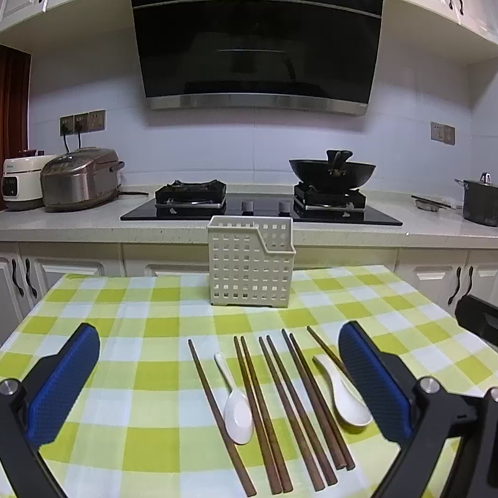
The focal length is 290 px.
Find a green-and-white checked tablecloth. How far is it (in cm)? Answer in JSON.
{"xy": [145, 338], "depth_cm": 41.6}
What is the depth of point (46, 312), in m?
0.468
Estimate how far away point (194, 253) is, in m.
0.716
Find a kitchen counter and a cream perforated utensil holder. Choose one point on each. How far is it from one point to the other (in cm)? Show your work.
Kitchen counter: pixel (32, 222), depth ≈ 79.5 cm
Cream perforated utensil holder: pixel (249, 261), depth ≈ 48.2 cm
Gap across the image ≈ 66.4 cm
Depth gap = 79.5 − 48.2 = 31.3 cm
Straight-line distance = √(gap across the image² + depth gap²) = √(66.4² + 31.3²) = 73.4 cm
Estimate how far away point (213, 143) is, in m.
1.180
